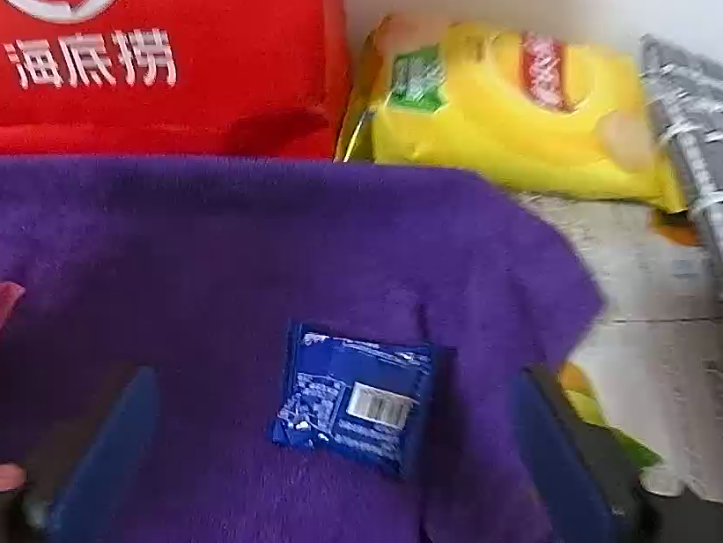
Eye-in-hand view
the blue tissue pack located at (353, 397) real width (centimeters) ... 5.4
depth of the blue tissue pack located at (353, 397) (centimeters) ... 18.9
distance between the yellow snack packet located at (529, 110) and the blue tissue pack located at (353, 397) (centimeters) ... 16.6
